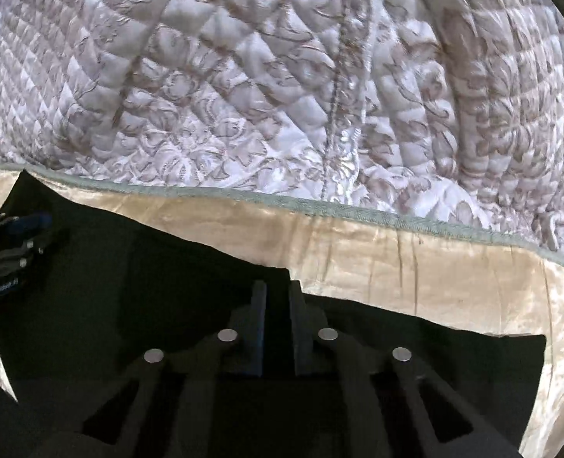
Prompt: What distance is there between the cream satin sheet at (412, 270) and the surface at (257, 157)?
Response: 0.160 m

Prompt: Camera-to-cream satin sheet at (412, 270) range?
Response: 0.130 m

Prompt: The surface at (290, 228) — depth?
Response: 0.146 m

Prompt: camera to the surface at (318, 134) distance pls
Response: 0.195 m

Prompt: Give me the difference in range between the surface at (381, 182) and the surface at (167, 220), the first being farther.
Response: 0.050 m

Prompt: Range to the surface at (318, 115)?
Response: 0.179 m

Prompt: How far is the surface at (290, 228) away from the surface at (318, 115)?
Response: 0.101 m

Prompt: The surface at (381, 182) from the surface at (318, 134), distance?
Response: 0.071 m

